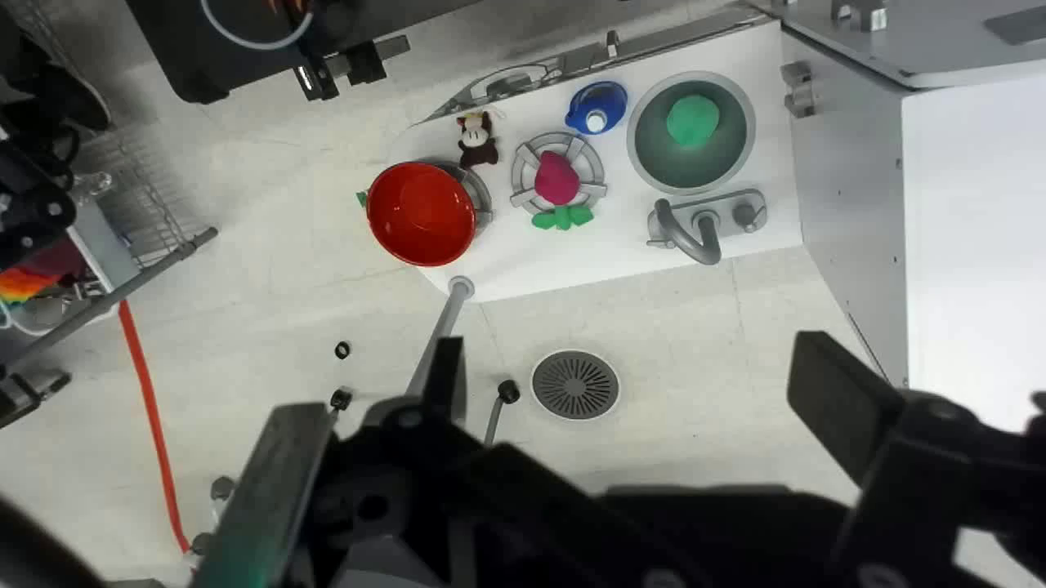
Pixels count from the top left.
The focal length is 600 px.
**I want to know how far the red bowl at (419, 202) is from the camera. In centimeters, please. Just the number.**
90.7

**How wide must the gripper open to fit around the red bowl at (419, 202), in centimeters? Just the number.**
15.9

